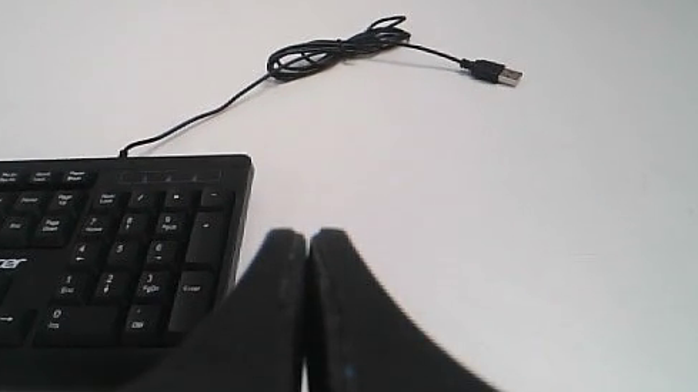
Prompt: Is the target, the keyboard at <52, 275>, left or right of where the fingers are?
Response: Left.

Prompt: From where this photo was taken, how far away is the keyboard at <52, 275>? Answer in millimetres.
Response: 336 millimeters.

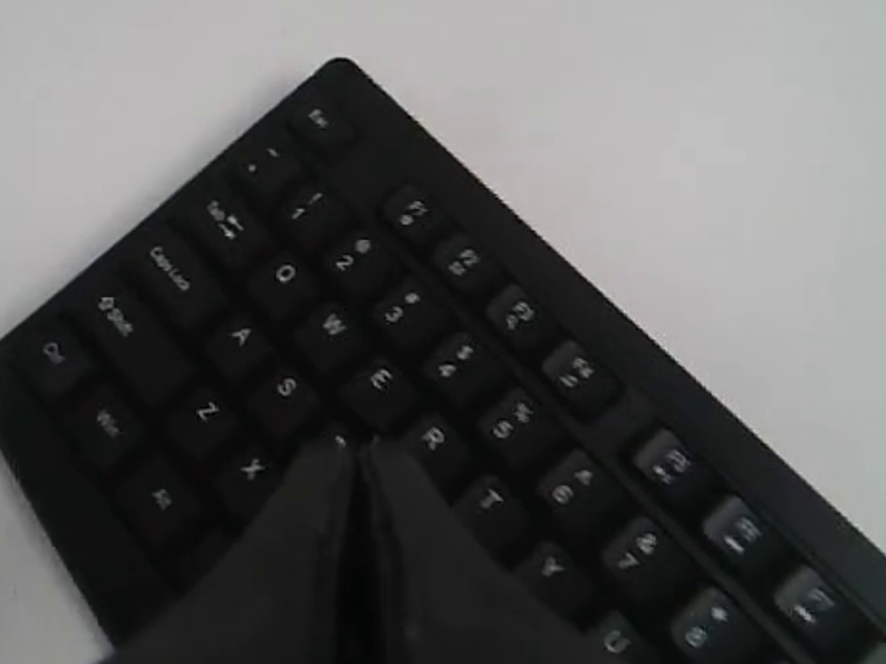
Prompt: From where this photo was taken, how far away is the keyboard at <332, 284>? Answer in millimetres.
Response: 242 millimeters.

